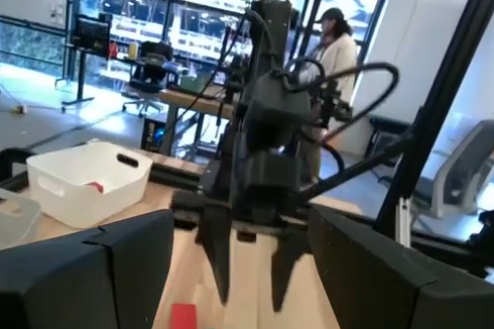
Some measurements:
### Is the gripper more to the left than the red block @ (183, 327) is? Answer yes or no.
No

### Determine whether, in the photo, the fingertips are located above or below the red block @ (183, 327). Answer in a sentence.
The fingertips appear above the red block @ (183, 327) in the photo.

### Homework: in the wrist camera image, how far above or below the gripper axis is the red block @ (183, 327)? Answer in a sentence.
You need 244 millimeters down.

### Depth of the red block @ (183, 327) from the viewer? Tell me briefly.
Around 371 millimeters.

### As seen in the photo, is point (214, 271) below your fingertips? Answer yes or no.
Yes.

